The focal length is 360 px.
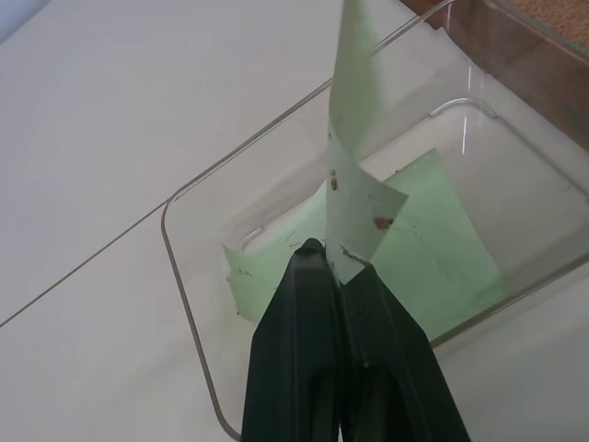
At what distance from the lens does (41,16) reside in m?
0.44

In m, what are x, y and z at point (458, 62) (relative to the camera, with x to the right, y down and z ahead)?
(0.082, -0.082, 0.180)

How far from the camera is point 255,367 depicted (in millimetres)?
62

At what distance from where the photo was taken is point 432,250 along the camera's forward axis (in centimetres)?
15.4

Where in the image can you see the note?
(353,138)

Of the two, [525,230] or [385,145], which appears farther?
[385,145]

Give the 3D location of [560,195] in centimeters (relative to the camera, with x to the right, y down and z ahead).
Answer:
(10.6, -1.1, 14.2)

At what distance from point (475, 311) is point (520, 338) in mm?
17

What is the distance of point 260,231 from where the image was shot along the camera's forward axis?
19.8cm

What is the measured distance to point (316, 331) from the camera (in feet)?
0.20

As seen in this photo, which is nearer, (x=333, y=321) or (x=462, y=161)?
(x=333, y=321)

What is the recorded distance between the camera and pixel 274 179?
204 millimetres

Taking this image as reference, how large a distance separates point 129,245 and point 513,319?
215 mm

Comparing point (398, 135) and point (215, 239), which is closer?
point (398, 135)

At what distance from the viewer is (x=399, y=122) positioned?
0.18 meters

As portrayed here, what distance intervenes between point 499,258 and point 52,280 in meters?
0.28

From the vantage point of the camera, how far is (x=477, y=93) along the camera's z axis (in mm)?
173
